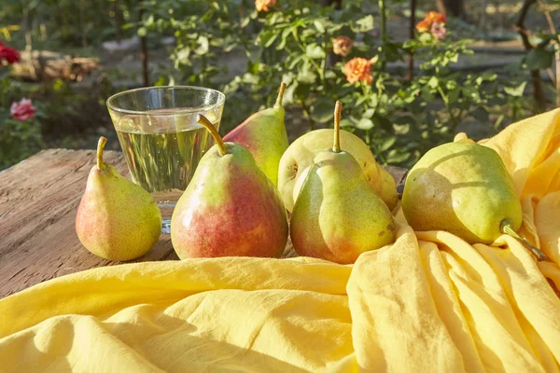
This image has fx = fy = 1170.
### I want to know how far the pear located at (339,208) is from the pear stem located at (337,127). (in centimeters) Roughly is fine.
around 5 centimeters

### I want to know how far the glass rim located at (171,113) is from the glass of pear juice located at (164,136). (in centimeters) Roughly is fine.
around 2 centimeters

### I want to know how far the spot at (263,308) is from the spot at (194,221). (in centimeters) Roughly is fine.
around 10 centimeters

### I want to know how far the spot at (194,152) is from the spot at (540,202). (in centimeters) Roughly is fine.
around 25 centimeters

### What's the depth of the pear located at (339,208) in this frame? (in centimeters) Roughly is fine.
around 76 centimeters

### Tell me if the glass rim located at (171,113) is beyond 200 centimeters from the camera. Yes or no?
no

